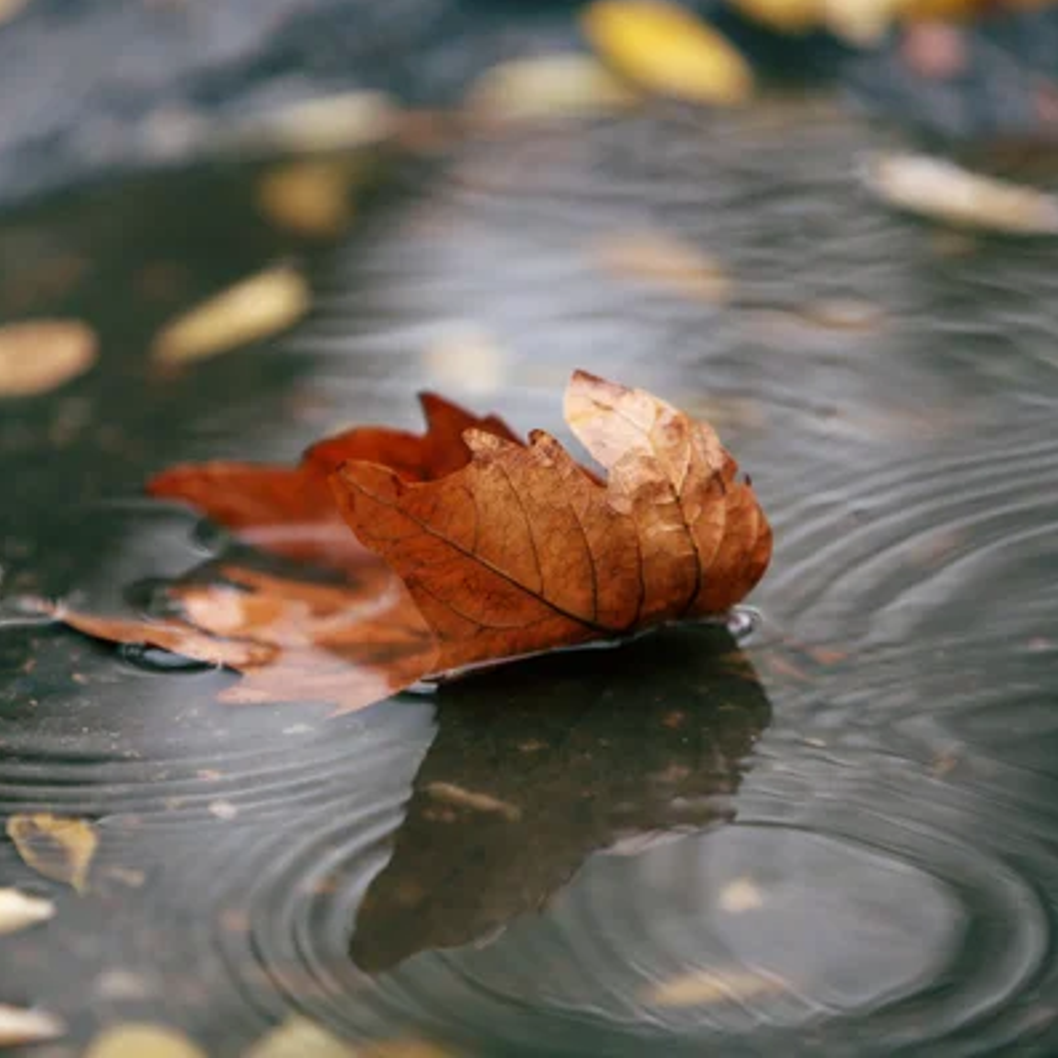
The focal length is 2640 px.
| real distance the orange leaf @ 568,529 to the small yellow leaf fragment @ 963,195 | 268 mm. |
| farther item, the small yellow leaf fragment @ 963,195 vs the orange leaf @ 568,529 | The small yellow leaf fragment. |
